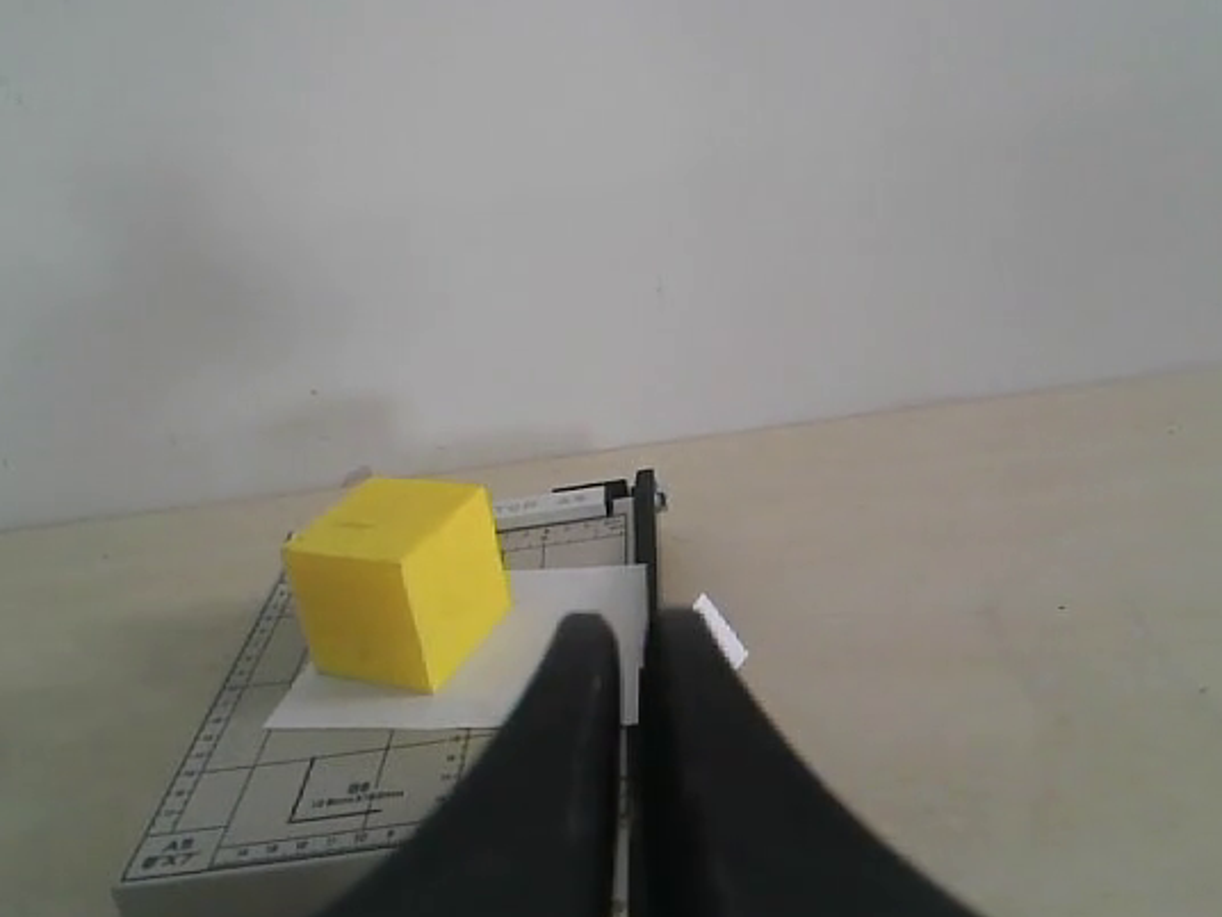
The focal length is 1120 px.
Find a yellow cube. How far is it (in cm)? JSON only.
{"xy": [397, 573], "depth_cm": 42.5}
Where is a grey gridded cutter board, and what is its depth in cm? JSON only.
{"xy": [270, 820], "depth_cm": 39.6}
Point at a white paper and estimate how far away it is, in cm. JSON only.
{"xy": [484, 690], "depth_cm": 44.5}
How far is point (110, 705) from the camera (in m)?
0.54
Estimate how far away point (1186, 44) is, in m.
0.60
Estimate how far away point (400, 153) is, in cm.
62.9
